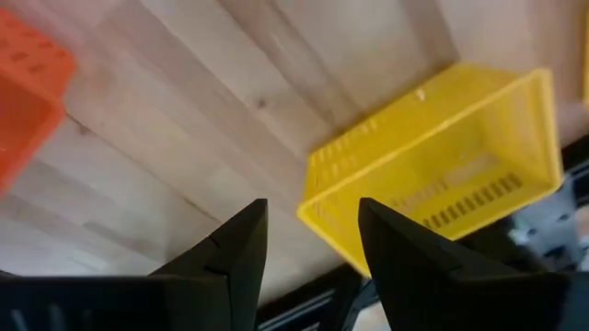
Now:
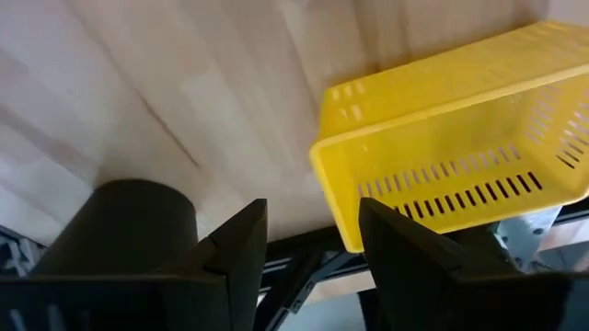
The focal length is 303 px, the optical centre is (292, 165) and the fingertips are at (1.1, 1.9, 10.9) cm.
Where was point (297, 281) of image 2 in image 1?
[342, 310]
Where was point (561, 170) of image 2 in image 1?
[533, 166]
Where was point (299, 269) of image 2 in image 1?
[342, 300]
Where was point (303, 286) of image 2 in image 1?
[347, 313]
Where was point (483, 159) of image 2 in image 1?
[467, 170]
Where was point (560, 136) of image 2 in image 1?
[518, 140]
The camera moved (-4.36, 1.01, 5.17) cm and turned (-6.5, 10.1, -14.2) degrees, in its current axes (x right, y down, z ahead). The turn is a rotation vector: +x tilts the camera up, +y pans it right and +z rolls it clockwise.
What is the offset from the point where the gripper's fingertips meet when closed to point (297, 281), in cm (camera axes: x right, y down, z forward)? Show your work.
Match in image 1: (342, 310)
Lens distortion: small
Corrected for the turn = (342, 310) rotated by (6.5, -10.1, 14.2) degrees = (257, 271)
Disparity in x = 257 - 297 = -40 px
Pixels from centre = 257 - 292 = -35 px
Depth = (focal length * move right - pixels from centre * move ahead) / disparity = (303 * (-4.36) - (-35) * 5.17) / (-40) = (-1321.08 - (-180.95)) / (-40) = -1140.13 / (-40) = 28.5 cm
Right of the camera = (x - centre x) * depth / focal length = (297 - 292) * 28.5 / 303 = 0.5 cm
Down from the camera = (y - centre y) * depth / focal length = (281 - 165) * 28.5 / 303 = 10.9 cm
From the fingertips = (right, down, depth) - fingertips = (0.5, 10.9, 28.5) - (1.1, 1.9, 10.9) = (-0.6, 9.0, 17.6) cm
Between the fingers? no
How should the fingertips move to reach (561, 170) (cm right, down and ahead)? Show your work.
Match in image 1: (533, 166)
Lens distortion: small
Corrected for the turn = (533, 166) rotated by (6.5, -10.1, 14.2) degrees = (453, 180)
Disparity in x = 453 - 561 = -108 px
Pixels from centre = 453 - 292 = 161 px
Depth = (focal length * move right - pixels from centre * move ahead) / disparity = (303 * (-4.36) - 161 * 5.17) / (-108) = (-1321.08 - 832.37) / (-108) = -2153.45 / (-108) = 19.9 cm
Right of the camera ≈ 18.0 cm
Down from the camera ≈ 0.3 cm
From the fingertips = (right, down, depth) - fingertips = (18.0, 0.3, 19.9) - (1.1, 1.9, 10.9) = (16.9, -1.6, 9.0) cm
Between the fingers? no
